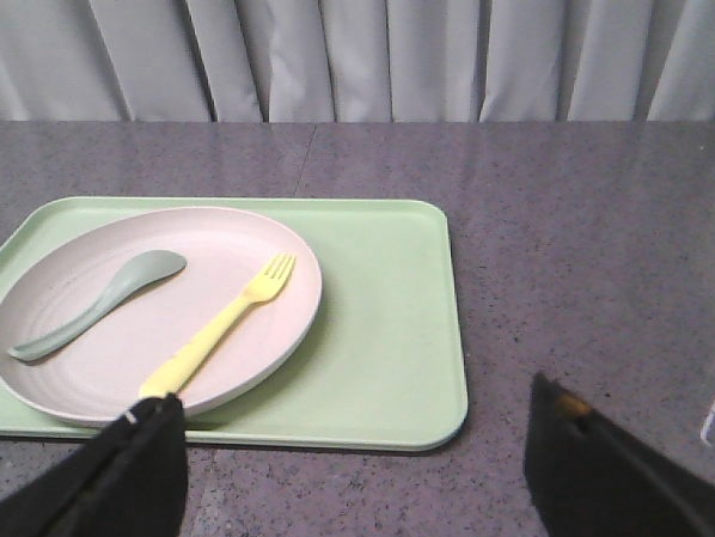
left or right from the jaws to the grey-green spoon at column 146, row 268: Left
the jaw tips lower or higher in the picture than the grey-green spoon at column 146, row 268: Lower
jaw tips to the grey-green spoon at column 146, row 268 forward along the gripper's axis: 0.334 m
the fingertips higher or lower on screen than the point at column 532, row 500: Higher
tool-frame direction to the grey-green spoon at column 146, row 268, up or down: Down
